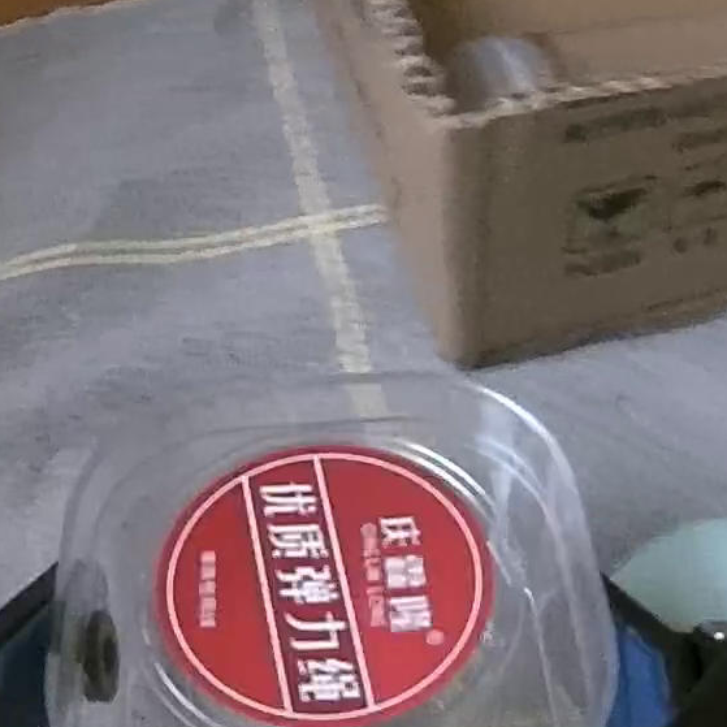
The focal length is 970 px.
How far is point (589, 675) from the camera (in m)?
0.119
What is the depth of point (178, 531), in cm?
12.8
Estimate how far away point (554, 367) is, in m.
0.230
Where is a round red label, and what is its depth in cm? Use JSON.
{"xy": [321, 583], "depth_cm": 12.3}
